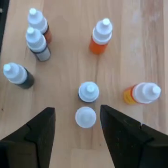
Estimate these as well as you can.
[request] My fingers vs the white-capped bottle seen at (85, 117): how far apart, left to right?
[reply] 0.7 cm right.
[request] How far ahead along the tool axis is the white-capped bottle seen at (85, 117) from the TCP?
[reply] Roughly 0.8 cm.
